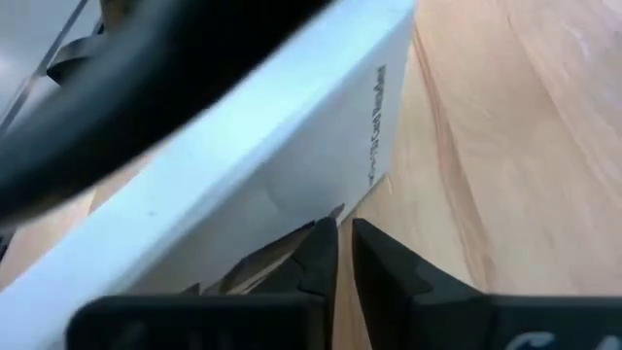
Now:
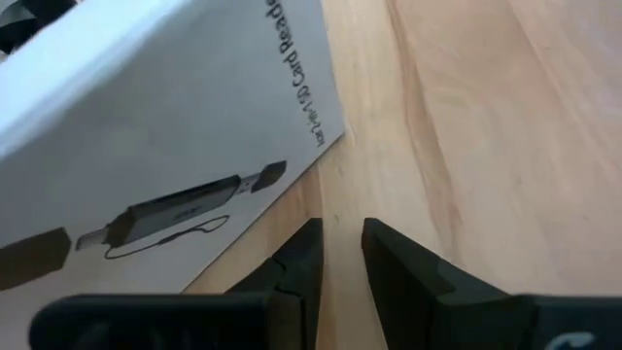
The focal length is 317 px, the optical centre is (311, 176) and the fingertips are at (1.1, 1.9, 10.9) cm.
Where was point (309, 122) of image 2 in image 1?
[370, 168]
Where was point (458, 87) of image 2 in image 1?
[489, 144]
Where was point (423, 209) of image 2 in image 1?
[456, 255]
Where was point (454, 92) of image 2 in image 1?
[485, 148]
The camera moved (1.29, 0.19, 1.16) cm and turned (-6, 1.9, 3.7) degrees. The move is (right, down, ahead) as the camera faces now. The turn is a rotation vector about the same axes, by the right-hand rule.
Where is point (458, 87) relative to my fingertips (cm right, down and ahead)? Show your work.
Match in image 1: (489, 144)
Lens distortion: small, but there's too little parallax to triangulate reliably
Estimated depth ≈ 12.7 cm
Right of the camera = (x - centre x) · depth / focal length = (458 - 311) · 12.7 / 317 = 5.9 cm
Down from the camera = (y - centre y) · depth / focal length = (87 - 176) · 12.7 / 317 = -3.6 cm
From the fingertips = (right, down, depth) - fingertips = (5.9, -3.6, 12.7) - (1.1, 1.9, 10.9) = (4.8, -5.5, 1.8) cm
Between the fingers? no
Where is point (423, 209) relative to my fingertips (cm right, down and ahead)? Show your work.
Match in image 1: (456, 255)
Lens distortion: small, but there's too little parallax to triangulate reliably
Estimated depth ≈ 11.1 cm
Right of the camera = (x - centre x) · depth / focal length = (423 - 311) · 11.1 / 317 = 3.9 cm
Down from the camera = (y - centre y) · depth / focal length = (209 - 176) · 11.1 / 317 = 1.2 cm
From the fingertips = (right, down, depth) - fingertips = (3.9, 1.2, 11.1) - (1.1, 1.9, 10.9) = (2.8, -0.7, 0.2) cm
Between the fingers? maybe
